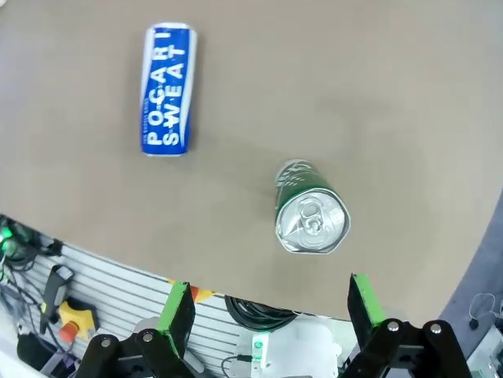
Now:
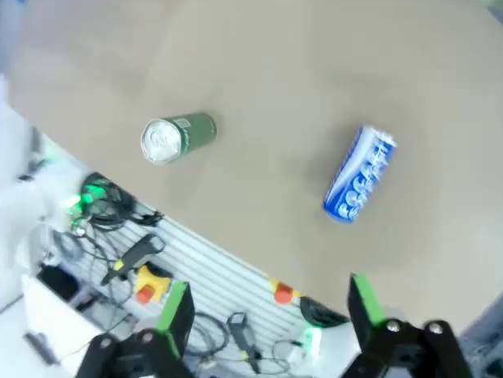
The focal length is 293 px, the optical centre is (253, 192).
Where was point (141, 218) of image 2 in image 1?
[47, 249]
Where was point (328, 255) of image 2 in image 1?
[192, 219]
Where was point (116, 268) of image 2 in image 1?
[43, 310]
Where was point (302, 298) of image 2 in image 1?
[226, 298]
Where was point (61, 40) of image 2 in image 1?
out of view
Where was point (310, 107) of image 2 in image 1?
[104, 45]
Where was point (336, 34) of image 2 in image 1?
out of view
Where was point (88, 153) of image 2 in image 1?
out of view
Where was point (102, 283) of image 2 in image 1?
[41, 330]
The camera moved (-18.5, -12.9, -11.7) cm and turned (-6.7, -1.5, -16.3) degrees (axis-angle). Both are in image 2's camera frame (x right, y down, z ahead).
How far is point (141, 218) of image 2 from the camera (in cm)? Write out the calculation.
Same point in image 1: (47, 249)
Lens distortion: too large to triangulate
Depth ≈ 66.2 cm
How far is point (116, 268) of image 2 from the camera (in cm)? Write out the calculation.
Same point in image 1: (43, 310)
Lens distortion: too large to triangulate
Depth ≈ 69.3 cm
